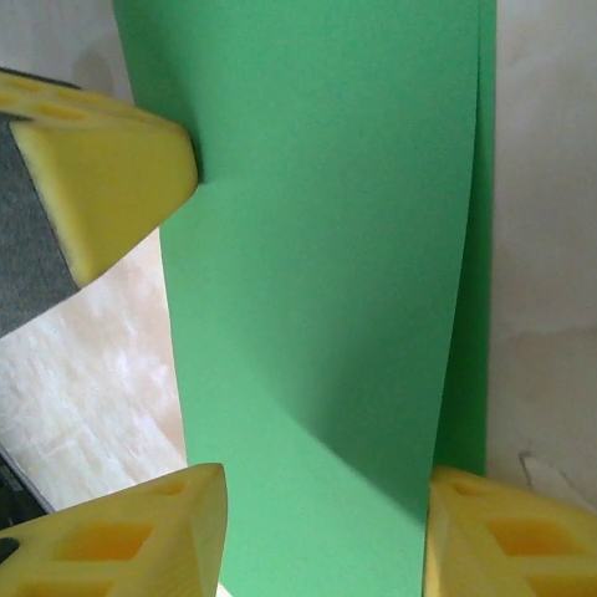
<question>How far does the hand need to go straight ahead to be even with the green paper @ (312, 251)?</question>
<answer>3.1 centimetres</answer>
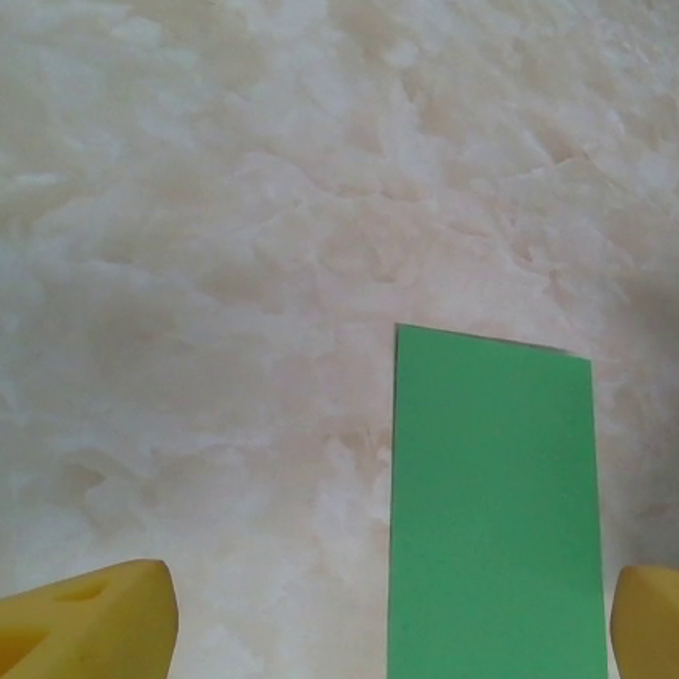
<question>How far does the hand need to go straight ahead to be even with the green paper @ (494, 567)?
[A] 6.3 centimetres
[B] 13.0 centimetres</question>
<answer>B</answer>
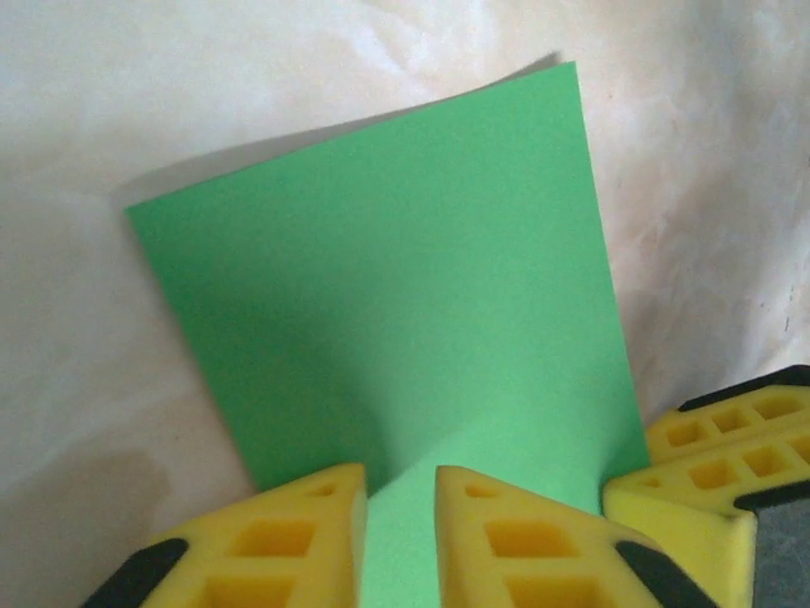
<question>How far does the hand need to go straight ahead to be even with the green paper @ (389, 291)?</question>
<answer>1.6 centimetres</answer>
